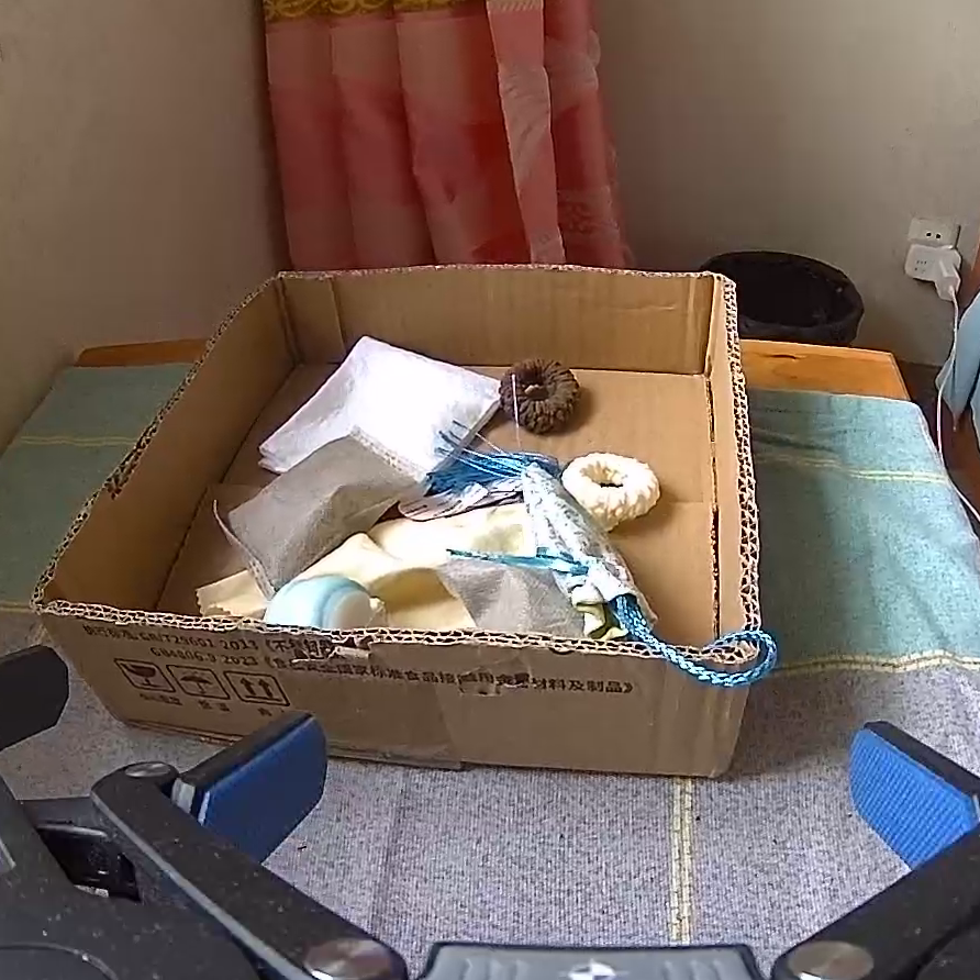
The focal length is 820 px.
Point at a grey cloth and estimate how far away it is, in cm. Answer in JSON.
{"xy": [312, 507], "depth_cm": 32.3}
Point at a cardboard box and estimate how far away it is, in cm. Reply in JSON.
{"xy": [422, 704], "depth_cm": 25.7}
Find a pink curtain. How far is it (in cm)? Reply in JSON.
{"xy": [433, 56], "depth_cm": 68.9}
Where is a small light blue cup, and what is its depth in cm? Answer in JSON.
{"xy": [318, 602], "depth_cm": 26.5}
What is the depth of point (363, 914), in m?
0.249
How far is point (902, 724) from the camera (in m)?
0.299
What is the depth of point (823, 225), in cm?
118.3
